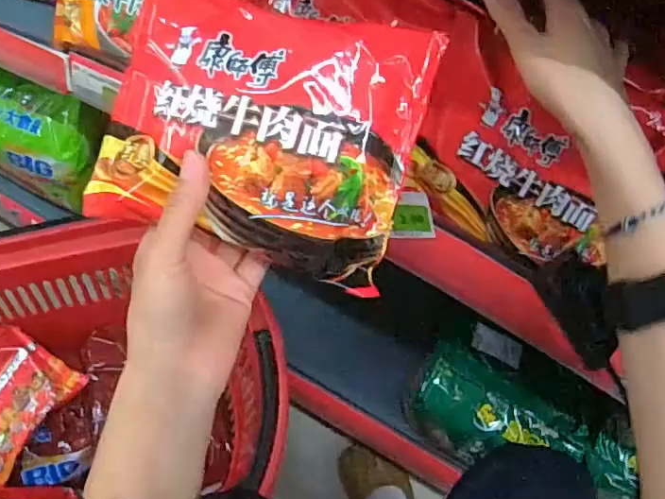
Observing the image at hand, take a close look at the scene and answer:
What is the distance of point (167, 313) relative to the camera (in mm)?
283

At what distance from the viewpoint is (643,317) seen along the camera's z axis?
280mm

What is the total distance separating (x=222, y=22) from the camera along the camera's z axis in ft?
1.00

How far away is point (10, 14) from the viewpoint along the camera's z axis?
1.572 ft

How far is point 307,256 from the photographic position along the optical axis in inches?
12.27

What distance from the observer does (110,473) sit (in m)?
0.27

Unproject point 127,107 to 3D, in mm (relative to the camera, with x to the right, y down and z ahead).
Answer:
(-118, -85, 320)

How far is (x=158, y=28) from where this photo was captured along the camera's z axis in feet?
1.01

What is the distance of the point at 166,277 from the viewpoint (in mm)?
285

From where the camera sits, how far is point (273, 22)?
305mm

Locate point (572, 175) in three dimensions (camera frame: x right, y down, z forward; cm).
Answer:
(16.5, -4.9, 37.0)

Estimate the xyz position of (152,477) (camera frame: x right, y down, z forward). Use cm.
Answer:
(-8.7, 11.5, 26.6)
